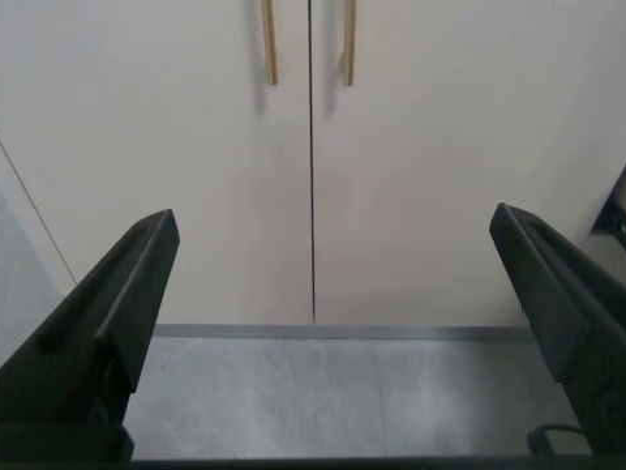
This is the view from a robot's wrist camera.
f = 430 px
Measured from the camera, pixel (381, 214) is 60 centimetres away.
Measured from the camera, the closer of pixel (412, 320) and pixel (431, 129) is pixel (431, 129).
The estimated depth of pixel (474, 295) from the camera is 71 centimetres.
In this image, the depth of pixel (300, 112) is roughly 51 centimetres.
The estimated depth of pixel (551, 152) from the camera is 54 centimetres.
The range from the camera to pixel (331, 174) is 56 centimetres.
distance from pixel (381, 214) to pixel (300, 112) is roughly 19 centimetres
